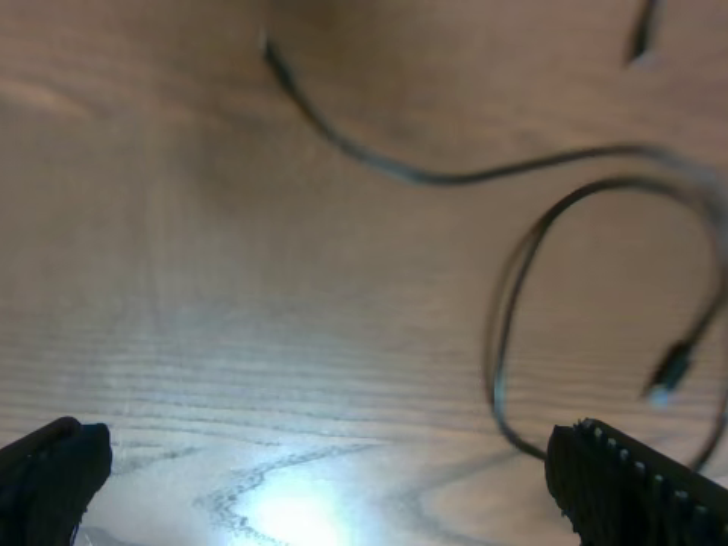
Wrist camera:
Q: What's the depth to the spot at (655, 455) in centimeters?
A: About 8.0 cm
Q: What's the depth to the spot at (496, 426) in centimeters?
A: About 31.2 cm
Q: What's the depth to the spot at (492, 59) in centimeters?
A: About 29.7 cm
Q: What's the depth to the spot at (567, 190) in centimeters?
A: About 31.3 cm
